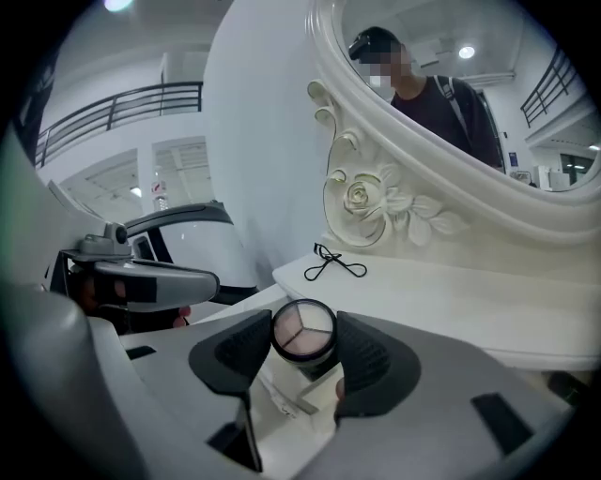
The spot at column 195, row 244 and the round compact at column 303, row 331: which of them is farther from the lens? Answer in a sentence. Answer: Of the spot at column 195, row 244 and the round compact at column 303, row 331, the one with the larger depth is the spot at column 195, row 244.
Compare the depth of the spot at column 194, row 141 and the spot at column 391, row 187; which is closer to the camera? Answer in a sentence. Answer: Of the spot at column 194, row 141 and the spot at column 391, row 187, the camera is closer to the spot at column 391, row 187.
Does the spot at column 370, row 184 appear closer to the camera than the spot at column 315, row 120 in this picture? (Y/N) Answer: Y
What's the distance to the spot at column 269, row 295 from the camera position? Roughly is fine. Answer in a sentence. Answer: The distance between the camera and the spot at column 269, row 295 comes out to 33 centimetres.
